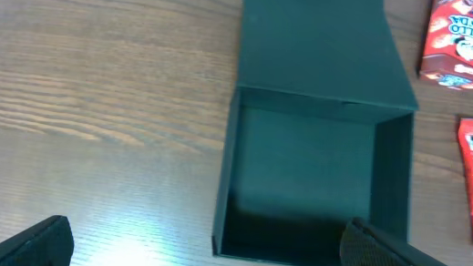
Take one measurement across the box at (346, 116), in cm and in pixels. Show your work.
Real span: about 20.1 cm
Edge pixels: (231, 102), (412, 125)
Span in the image = sqrt((412 - 231)^2 + (125 - 102)^2) = 182 px
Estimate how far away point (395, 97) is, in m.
0.326
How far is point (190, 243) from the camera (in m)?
0.377
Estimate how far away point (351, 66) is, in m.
0.350
